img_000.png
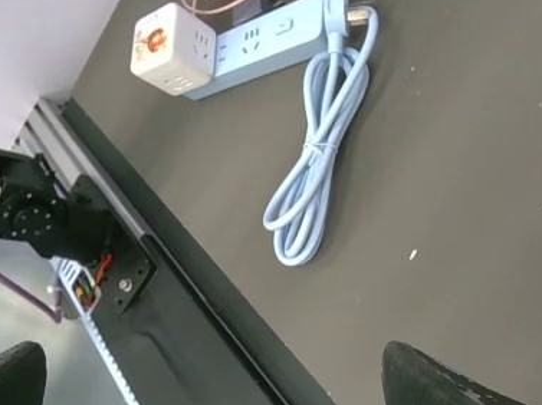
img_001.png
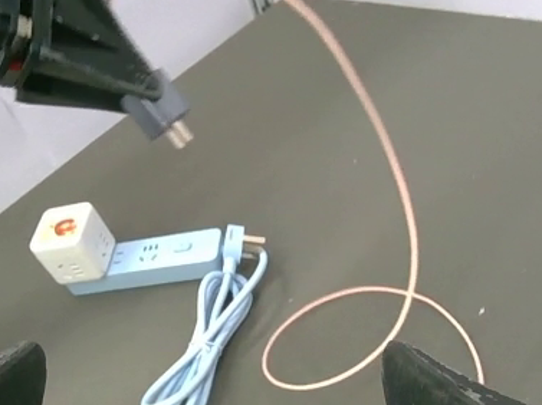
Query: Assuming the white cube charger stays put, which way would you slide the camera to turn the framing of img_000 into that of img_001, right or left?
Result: right
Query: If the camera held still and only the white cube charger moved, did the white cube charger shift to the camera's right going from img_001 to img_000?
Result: yes
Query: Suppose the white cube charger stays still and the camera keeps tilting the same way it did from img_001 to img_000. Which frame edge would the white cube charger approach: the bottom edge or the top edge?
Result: the top edge
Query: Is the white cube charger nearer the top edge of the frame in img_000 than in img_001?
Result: yes
